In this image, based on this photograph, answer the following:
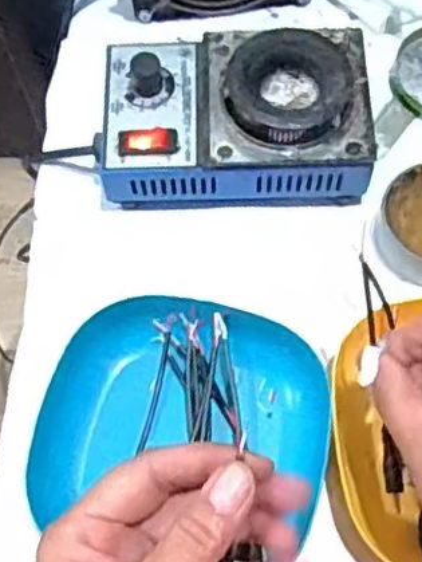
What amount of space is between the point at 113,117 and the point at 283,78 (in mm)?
98

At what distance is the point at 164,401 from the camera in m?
0.41

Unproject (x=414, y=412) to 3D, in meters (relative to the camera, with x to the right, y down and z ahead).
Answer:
(0.083, 0.054, 0.324)

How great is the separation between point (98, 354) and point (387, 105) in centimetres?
23.8

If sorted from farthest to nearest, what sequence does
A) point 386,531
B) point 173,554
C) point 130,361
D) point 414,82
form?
point 414,82 → point 130,361 → point 386,531 → point 173,554

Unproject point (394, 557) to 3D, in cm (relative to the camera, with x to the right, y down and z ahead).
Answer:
(8.6, 13.0, 37.2)

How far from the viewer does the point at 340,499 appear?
15.08 inches

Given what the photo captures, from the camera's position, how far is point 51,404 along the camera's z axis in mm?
394

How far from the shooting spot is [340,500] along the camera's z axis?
1.262 feet

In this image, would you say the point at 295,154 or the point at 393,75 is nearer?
the point at 295,154

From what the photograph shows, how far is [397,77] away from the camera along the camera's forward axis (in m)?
0.50

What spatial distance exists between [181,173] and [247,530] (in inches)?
8.28

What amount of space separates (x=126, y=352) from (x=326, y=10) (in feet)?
0.89

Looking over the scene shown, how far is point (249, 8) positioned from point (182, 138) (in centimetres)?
14.3

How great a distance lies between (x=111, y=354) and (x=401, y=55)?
263 millimetres

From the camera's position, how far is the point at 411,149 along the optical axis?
48.2 cm

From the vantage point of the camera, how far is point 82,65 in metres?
0.52

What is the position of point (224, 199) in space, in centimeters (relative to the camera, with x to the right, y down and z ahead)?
(0.8, -4.6, 45.3)

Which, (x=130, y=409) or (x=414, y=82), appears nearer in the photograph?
(x=130, y=409)

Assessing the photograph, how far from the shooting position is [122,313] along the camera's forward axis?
1.377ft

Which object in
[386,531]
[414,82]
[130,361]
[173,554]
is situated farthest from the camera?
[414,82]

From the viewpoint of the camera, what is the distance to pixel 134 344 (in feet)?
1.38
